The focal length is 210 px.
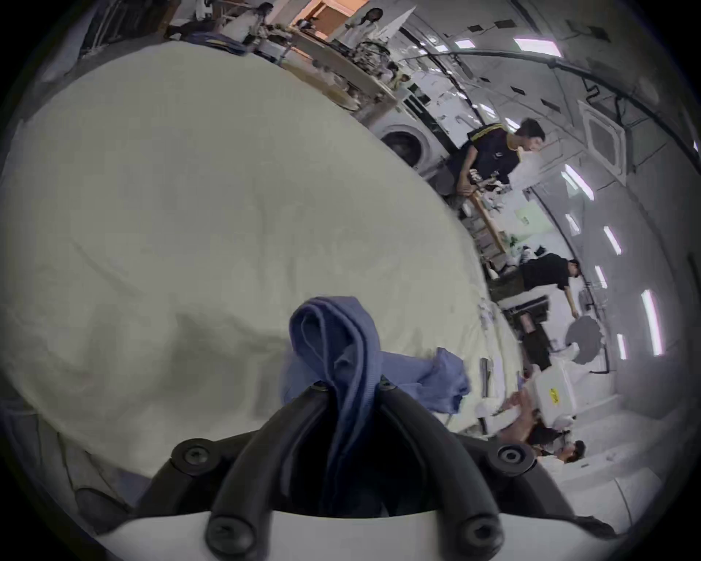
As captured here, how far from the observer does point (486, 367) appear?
706mm

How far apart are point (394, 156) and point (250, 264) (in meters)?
0.897

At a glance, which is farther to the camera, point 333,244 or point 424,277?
point 424,277

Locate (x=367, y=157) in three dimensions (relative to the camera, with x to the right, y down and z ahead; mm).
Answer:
(57, -416, 618)

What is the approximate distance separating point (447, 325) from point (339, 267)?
40.9 centimetres

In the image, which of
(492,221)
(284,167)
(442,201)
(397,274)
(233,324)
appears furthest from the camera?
(492,221)

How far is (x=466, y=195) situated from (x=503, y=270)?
324.4cm

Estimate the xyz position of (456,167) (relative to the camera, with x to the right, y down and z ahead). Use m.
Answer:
(0.769, -0.822, 1.239)

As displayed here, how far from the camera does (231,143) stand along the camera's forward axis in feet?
0.875

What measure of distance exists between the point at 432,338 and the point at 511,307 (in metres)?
5.230

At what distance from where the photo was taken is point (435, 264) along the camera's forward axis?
64.5cm

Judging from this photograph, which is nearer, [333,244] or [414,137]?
[333,244]

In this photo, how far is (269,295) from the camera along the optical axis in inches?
9.75

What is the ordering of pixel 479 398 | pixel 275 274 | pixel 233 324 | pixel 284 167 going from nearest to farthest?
pixel 233 324 < pixel 275 274 < pixel 284 167 < pixel 479 398

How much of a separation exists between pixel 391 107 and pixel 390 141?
0.884 ft

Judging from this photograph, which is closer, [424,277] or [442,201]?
[424,277]

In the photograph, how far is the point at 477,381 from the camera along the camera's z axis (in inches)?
24.12

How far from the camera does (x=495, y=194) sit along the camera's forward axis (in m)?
3.473

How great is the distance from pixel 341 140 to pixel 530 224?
18.223 ft

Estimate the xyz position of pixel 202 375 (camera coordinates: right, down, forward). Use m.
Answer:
(-0.150, 0.095, 0.161)

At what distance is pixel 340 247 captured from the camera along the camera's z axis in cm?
36.9

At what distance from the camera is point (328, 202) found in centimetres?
38.9

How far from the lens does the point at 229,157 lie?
0.258m
